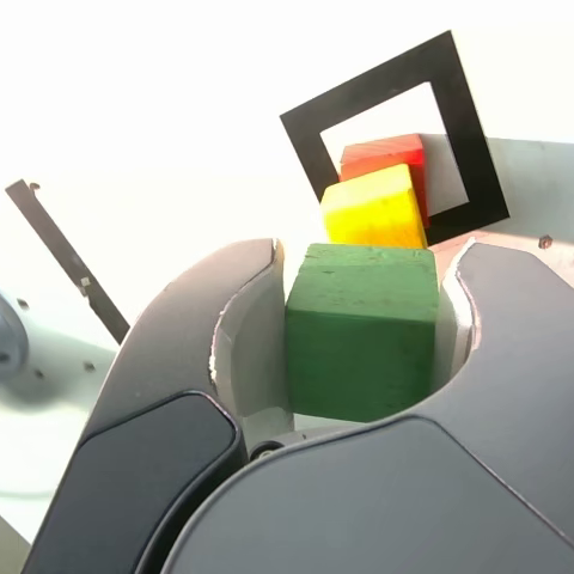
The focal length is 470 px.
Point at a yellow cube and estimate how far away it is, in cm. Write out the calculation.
Location: (368, 209)
Edges: (327, 227), (416, 204)
Span in the image = sqrt((416 - 327)**2 + (227 - 204)**2) = 92 px
Physical span ~ 3.8 cm
Distance = focal length * physical span / span in the image = 470 * 3.8 / 92 = 19.4 cm
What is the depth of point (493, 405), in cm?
6.3
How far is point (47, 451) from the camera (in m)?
0.441
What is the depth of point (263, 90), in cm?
25.6
